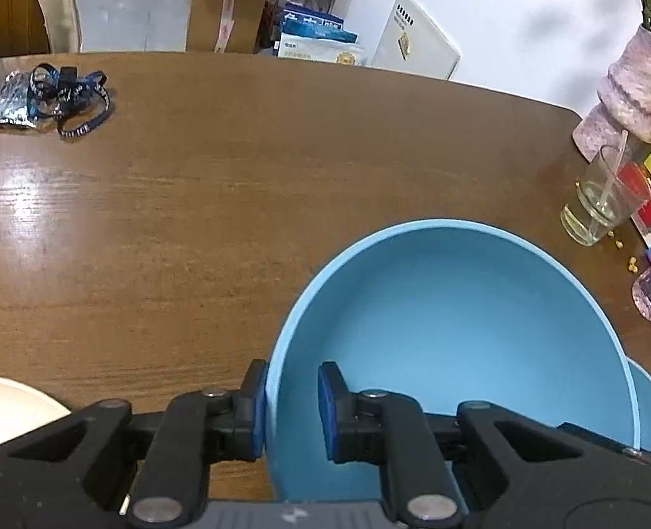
| foreground pick, pixel (200, 382) vs pixel (251, 225) | Pixel (200, 382) |
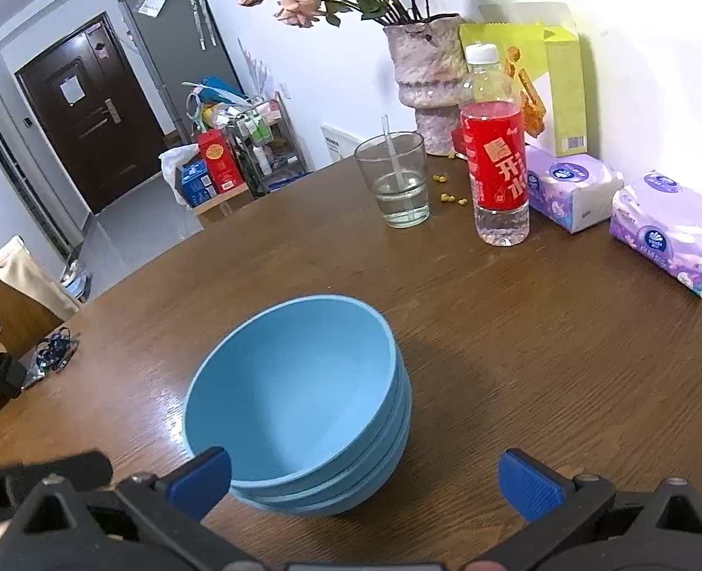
| foreground pick, pixel (378, 456) vs pixel (150, 257) | Pixel (378, 456) |
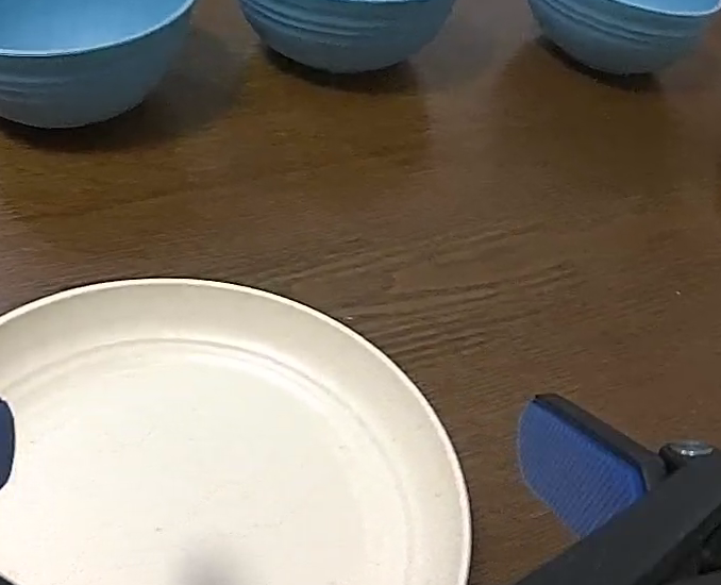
| foreground pick, pixel (97, 508) vs pixel (111, 245) | Pixel (97, 508) |
